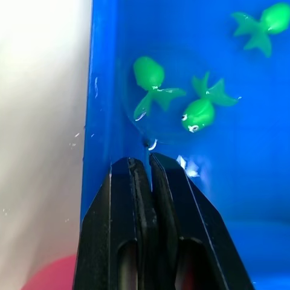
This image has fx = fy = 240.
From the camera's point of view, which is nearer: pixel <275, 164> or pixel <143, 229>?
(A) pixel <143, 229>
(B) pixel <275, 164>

A

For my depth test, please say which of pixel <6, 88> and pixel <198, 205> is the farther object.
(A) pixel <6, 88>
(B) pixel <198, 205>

A

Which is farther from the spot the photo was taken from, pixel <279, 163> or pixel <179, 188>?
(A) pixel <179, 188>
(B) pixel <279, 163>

B

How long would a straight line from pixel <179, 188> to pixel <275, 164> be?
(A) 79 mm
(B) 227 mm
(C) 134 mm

C

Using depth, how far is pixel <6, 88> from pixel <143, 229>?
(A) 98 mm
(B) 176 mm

B

